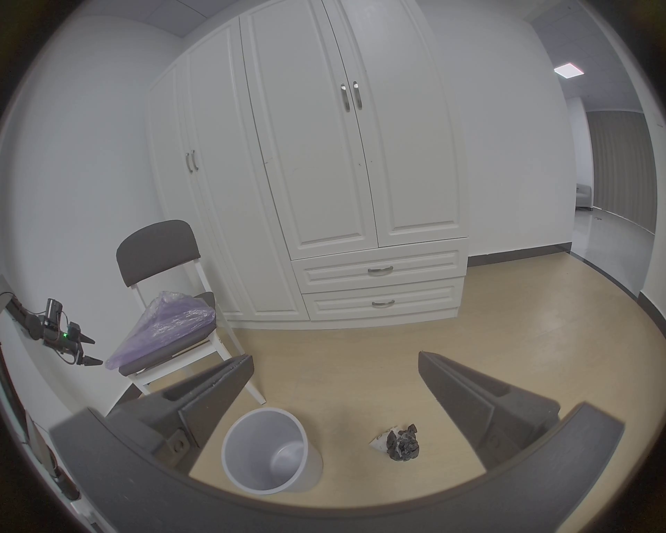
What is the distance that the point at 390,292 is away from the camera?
2.664ft

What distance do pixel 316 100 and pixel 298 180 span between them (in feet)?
1.058

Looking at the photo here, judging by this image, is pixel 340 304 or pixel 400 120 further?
pixel 340 304

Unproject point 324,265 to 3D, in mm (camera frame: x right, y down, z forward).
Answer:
(-36, -5, 804)

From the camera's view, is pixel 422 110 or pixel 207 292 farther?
pixel 207 292

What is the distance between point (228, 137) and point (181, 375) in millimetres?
1298

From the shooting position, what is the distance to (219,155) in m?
0.655

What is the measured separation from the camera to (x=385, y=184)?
62.7 centimetres

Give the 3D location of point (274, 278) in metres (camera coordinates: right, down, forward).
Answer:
(-0.297, 0.059, 0.885)

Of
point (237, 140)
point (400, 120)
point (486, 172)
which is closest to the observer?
point (400, 120)

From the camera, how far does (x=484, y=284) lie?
0.997 metres

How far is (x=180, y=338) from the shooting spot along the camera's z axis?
403 mm

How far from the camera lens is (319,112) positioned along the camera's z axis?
0.543 metres

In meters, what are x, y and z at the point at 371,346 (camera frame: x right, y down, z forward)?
(0.185, 0.382, 0.815)

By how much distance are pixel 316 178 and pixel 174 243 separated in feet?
2.167

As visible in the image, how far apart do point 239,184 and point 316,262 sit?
49.9 cm

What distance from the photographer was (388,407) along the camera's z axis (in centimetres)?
52.6

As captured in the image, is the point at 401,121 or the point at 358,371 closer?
the point at 401,121

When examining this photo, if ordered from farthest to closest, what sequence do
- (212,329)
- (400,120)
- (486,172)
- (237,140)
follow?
(486,172)
(237,140)
(400,120)
(212,329)

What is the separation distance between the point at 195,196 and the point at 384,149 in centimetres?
92.0

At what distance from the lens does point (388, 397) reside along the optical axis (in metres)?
0.564

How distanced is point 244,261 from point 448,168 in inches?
39.69

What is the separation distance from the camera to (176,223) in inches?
23.94
